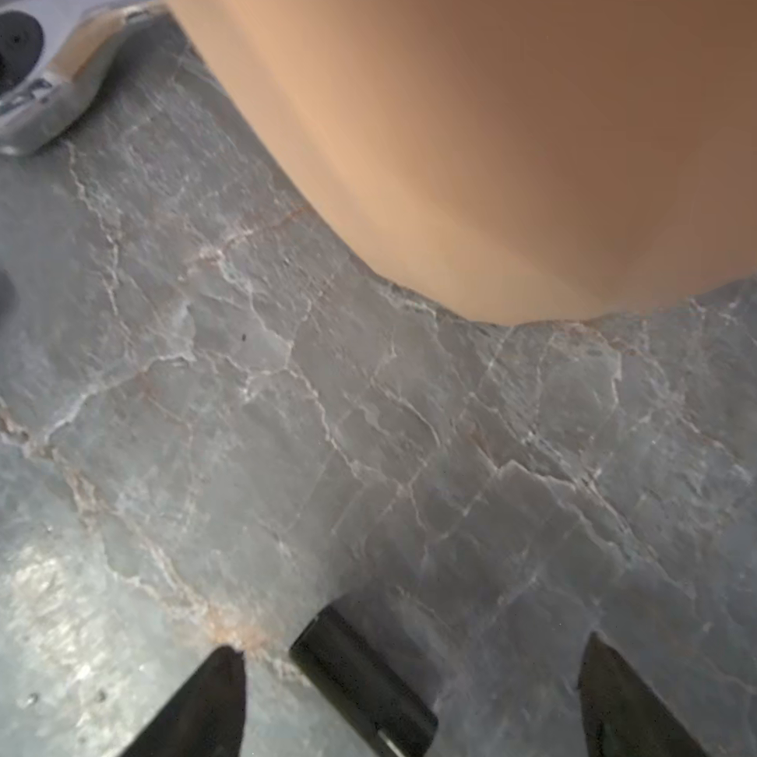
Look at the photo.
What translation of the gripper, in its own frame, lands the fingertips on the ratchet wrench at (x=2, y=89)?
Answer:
3.6 in to the left, 3.5 in up and 2.8 in forward.
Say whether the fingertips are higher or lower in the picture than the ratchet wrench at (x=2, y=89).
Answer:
Lower.
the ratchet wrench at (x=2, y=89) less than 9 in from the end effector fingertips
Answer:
Yep.
